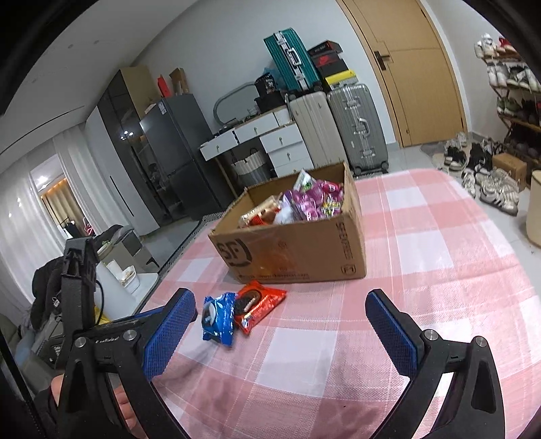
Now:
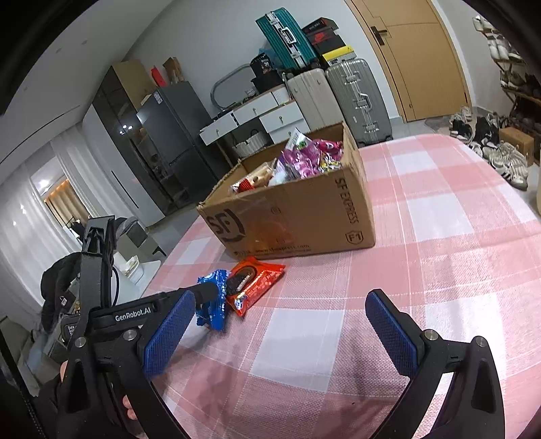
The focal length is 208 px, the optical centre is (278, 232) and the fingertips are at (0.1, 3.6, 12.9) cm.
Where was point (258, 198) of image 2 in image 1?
[268, 233]
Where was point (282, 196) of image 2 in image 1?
[289, 233]
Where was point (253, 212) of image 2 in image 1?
[261, 244]
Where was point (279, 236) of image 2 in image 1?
[283, 265]
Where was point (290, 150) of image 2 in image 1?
[297, 191]
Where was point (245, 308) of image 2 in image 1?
[251, 327]
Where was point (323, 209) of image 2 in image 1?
[323, 246]
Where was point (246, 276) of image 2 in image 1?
[252, 299]
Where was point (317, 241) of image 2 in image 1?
[315, 271]
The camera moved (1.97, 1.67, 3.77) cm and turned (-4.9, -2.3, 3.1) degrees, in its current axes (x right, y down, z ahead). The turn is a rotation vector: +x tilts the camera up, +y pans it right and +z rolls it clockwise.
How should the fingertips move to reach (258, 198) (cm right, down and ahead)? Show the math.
In image 1: (268, 233)
Lens distortion: small
With the camera's turn undone = (268, 233) rotated by (4.9, 2.3, -3.1) degrees = (276, 216)
Shift in x = 276 - 258 = 18 px
Pixels from centre = 276 - 278 = -2 px
Depth = (focal length · move right - pixels from centre · move ahead) / shift = (208 · 1.97 - (-2) · 3.77) / 18 = (409.76 - (-7.54)) / 18 = 417.3 / 18 = 23.2 cm
Right of the camera = (x - centre x) · depth / focal length = (258 - 278) · 23.2 / 208 = -2.2 cm
Down from the camera = (y - centre y) · depth / focal length = (198 - 232) · 23.2 / 208 = -3.8 cm
From the fingertips = (right, down, depth) - fingertips = (-2.2, -3.8, 23.2) - (0.1, 3.6, 12.9) = (-2.3, -7.4, 10.3) cm
Would closing now pinch that exact spot? no
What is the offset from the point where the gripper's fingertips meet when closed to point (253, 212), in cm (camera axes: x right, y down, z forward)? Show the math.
In image 1: (261, 244)
Lens distortion: small
With the camera's turn undone = (261, 244) rotated by (4.9, 2.3, -3.1) degrees = (270, 227)
Shift in x = 270 - 253 = 17 px
Pixels from centre = 270 - 278 = -8 px
Depth = (focal length · move right - pixels from centre · move ahead) / shift = (208 · 1.97 - (-8) · 3.77) / 17 = (409.76 - (-30.16)) / 17 = 439.92 / 17 = 25.9 cm
Right of the camera = (x - centre x) · depth / focal length = (253 - 278) · 25.9 / 208 = -3.1 cm
Down from the camera = (y - centre y) · depth / focal length = (212 - 232) · 25.9 / 208 = -2.5 cm
From the fingertips = (right, down, depth) - fingertips = (-3.1, -2.5, 25.9) - (0.1, 3.6, 12.9) = (-3.2, -6.1, 13.0) cm
Would closing now pinch that exact spot? no
